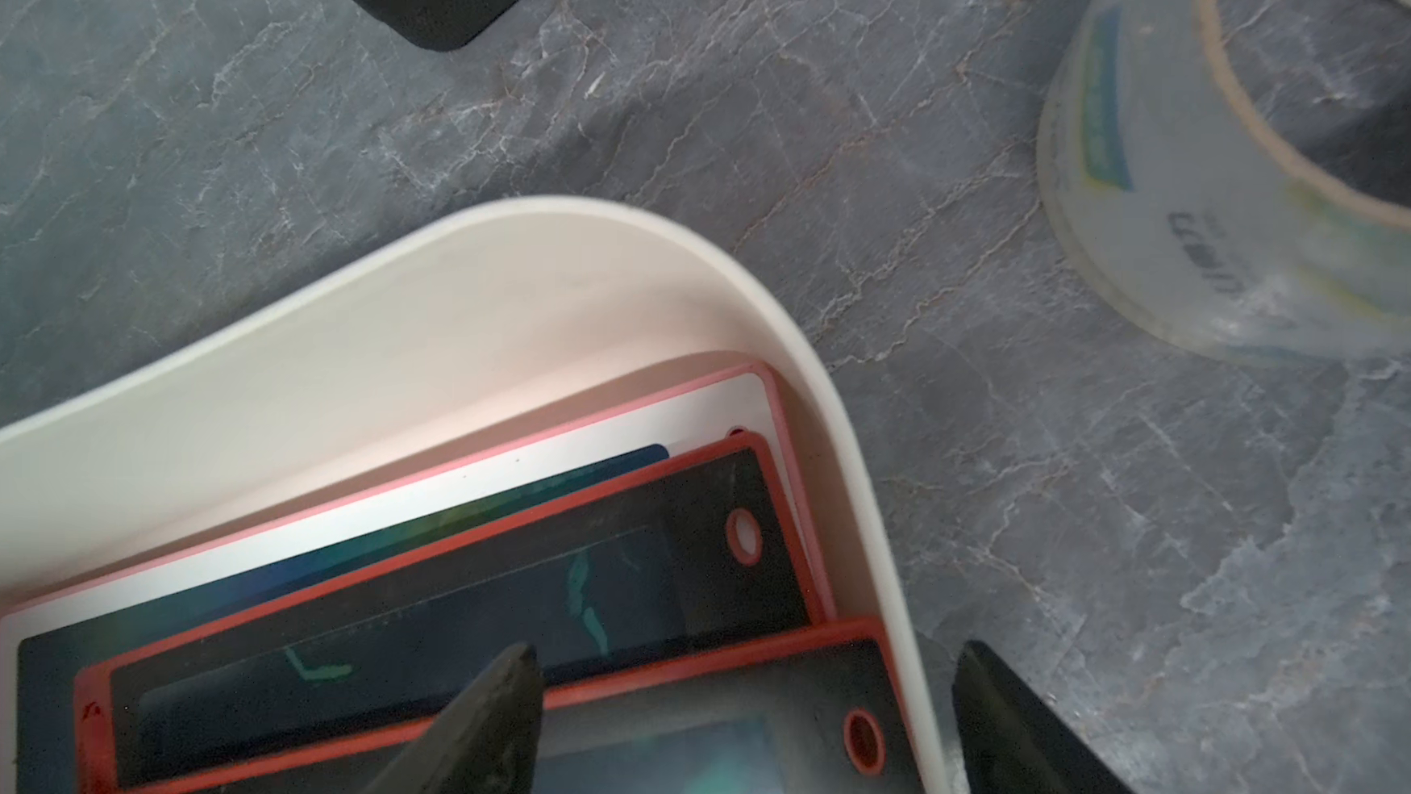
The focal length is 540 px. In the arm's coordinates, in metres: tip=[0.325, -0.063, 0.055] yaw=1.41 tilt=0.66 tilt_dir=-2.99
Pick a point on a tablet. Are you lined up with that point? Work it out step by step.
Tablet: at (726, 762)
Spot straight below the gripper: (774, 656)
Error right in the picture ≈ -0.011 m
Error up in the picture ≈ -0.021 m
Picture right, in the arm's axes = (cos(yaw), sin(yaw)) = (cos(1.41), sin(1.41)) = (0.160, 0.987)
Picture up, in the arm's axes = (-sin(yaw), cos(yaw)) = (-0.987, 0.160)
Move = error right × picture right + error up × picture up = -0.011 × (0.160, 0.987) + (-0.021) × (-0.987, 0.160) = (0.019, -0.014) m
Target = tip + move = (0.325, -0.063) + (0.019, -0.014) = (0.344, -0.077) m
Length of the move = √(0.019² + (-0.014)²) = 0.024 m
Lined up (within 0.02 m)? 0.024 ≥ 0.02, so no
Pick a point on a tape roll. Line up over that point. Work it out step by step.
Tape roll: at (1259, 264)
Spot straight below the gripper: (774, 656)
Error right in the picture ≈ 0.083 m
Error up in the picture ≈ 0.067 m
Picture right, in the arm's axes = (cos(yaw), sin(yaw)) = (cos(1.41), sin(1.41)) = (0.160, 0.987)
Picture up, in the arm's axes = (-sin(yaw), cos(yaw)) = (-0.987, 0.160)
Move = error right × picture right + error up × picture up = 0.083 × (0.160, 0.987) + 0.067 × (-0.987, 0.160) = (-0.053, 0.093) m
Target = tip + move = (0.325, -0.063) + (-0.053, 0.093) = (0.272, 0.030) m
Length of the move = √((-0.053)² + 0.093²) = 0.107 m
Lined up before moving (within 0.02 m)? 0.107 ≥ 0.02, so no
